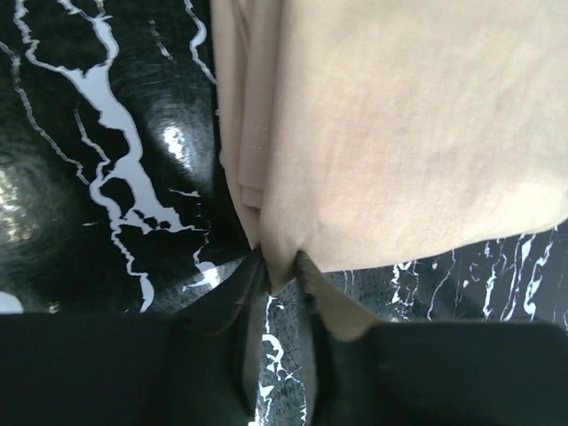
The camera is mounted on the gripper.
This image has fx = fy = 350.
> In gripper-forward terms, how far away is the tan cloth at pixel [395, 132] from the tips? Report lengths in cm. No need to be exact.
~4 cm.
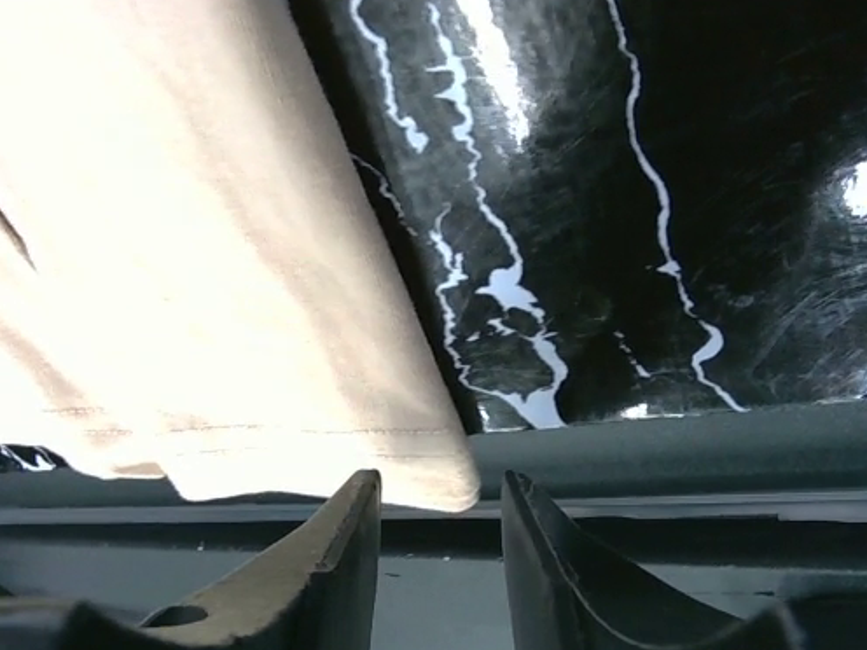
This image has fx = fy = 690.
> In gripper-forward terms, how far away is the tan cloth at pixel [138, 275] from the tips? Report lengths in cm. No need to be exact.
~4 cm.
